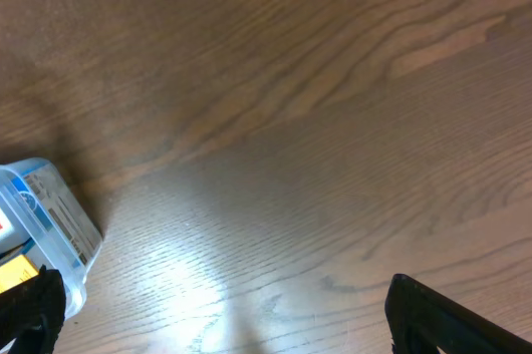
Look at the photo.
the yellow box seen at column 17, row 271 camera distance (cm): 24.8
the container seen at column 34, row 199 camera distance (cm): 25.0
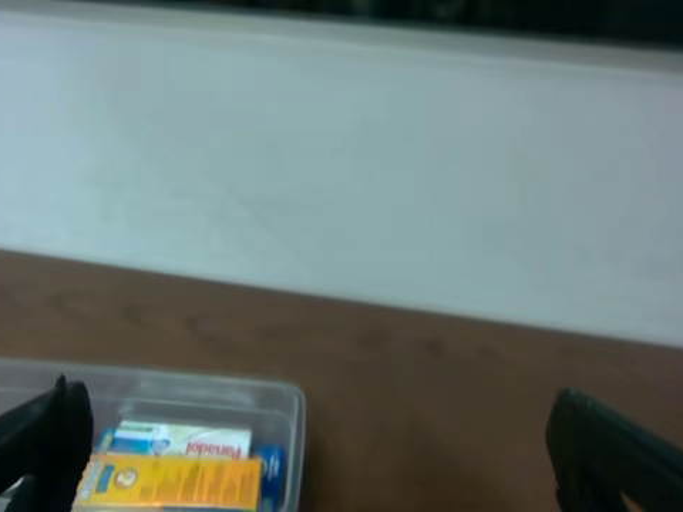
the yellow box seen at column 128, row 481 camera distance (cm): 34.1
